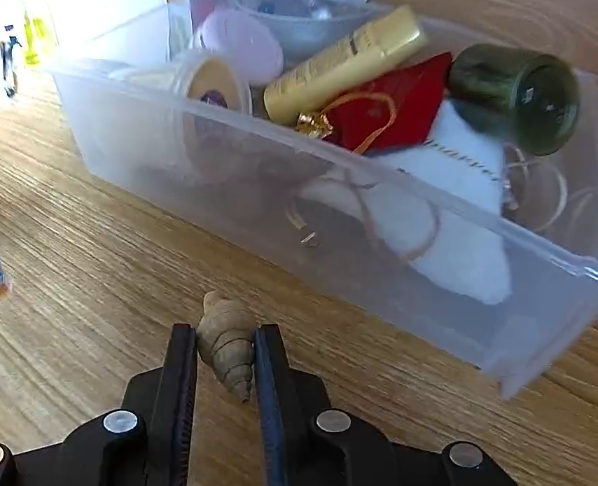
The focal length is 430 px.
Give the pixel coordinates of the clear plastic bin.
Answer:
(473, 272)

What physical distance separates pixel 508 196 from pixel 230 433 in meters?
0.143

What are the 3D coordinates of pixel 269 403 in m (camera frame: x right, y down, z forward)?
(-0.005, 0.034, 0.088)

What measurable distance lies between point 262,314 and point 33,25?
349 mm

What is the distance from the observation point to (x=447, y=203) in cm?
11.7

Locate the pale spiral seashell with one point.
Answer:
[225, 346]

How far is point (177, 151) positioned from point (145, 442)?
122 mm

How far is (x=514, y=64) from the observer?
0.144m

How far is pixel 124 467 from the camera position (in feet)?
0.216

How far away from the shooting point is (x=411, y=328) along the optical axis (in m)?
0.170

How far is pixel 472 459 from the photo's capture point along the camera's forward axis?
2.79 inches

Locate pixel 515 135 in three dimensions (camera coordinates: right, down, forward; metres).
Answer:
(0.086, -0.040, 0.151)

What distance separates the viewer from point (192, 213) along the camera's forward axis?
0.198 meters

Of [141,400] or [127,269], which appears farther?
[127,269]

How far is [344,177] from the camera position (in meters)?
0.131

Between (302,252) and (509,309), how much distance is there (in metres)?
0.083

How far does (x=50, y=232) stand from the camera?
0.198m

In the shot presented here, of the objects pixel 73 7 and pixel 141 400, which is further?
pixel 73 7

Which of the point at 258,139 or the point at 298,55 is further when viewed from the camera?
the point at 298,55
